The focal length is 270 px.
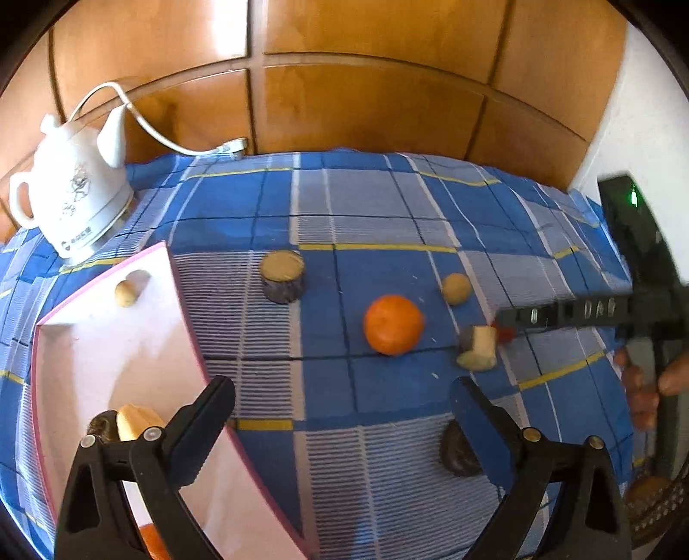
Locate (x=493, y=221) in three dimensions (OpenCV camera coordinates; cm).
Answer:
(20.5, -10.7, 30.4)

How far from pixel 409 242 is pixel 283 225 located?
0.128 meters

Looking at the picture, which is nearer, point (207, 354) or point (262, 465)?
point (262, 465)

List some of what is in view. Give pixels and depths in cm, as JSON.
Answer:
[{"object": "pink-rimmed white tray", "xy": [177, 303], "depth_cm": 15.7}]

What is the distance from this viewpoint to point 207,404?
0.080 metres

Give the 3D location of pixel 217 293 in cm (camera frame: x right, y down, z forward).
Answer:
(-10.3, -0.6, 20.2)

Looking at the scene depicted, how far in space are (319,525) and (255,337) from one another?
5.39 inches

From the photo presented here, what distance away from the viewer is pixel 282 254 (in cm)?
20.2

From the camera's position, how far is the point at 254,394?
6.31 inches

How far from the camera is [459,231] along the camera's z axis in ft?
0.917

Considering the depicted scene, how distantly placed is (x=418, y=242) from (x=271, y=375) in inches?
7.55

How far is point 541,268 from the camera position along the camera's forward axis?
26.6 centimetres

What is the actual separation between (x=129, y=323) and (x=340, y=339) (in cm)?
18.2

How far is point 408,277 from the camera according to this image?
23.4cm

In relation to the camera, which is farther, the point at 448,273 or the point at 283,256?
the point at 448,273

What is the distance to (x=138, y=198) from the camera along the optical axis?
278 mm

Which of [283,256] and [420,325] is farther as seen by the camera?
[283,256]

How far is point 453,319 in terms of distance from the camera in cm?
21.3
